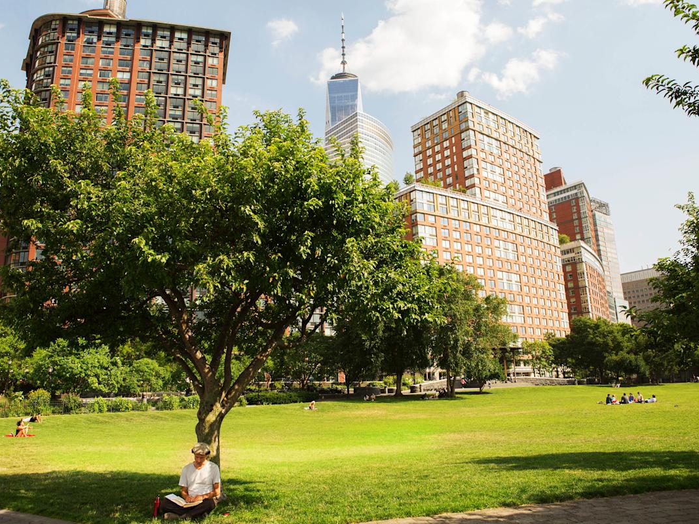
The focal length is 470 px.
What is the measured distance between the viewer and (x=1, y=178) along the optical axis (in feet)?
34.3

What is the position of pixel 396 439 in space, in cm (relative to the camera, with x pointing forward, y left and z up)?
(2494, -248, -935)

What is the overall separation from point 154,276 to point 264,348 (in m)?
3.53

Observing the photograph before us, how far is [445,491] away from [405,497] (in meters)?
1.09

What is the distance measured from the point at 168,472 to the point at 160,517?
6842 mm

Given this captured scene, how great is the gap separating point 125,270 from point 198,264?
5.71 feet

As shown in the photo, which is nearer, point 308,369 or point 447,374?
point 447,374

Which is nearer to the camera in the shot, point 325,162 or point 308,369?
point 325,162

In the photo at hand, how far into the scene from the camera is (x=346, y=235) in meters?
10.8

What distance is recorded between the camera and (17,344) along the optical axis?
60194 mm

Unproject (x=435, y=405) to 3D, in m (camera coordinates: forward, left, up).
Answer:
(50.59, -9.16, -15.33)

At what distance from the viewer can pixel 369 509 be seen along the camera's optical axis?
1000cm

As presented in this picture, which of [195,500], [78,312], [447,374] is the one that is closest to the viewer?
[195,500]

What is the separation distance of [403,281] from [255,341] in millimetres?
5529

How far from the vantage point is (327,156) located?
10891 mm

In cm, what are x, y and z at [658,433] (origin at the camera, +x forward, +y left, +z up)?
(2158, -1408, -783)

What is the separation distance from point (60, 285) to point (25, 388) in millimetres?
70809

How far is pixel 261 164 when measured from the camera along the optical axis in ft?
32.6

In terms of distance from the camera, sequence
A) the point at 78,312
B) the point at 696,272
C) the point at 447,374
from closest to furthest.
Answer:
1. the point at 78,312
2. the point at 696,272
3. the point at 447,374

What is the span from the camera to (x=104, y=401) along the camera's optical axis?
4093cm

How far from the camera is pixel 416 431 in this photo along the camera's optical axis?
28716 mm

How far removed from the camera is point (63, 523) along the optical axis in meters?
9.72

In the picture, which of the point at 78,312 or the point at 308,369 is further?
the point at 308,369
